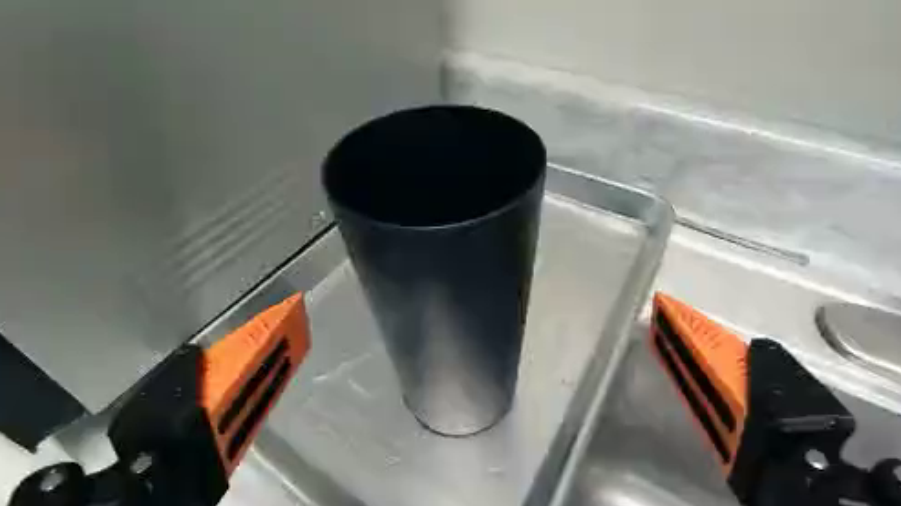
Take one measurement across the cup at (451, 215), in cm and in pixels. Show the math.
Real size ~ 15.7 cm
Opposite edges: (412, 109), (514, 386)
Apparent size = sqrt((514 - 412)**2 + (386 - 109)**2) = 295 px
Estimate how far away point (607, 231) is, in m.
0.377
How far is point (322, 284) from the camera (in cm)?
32.6
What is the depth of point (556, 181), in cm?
42.2
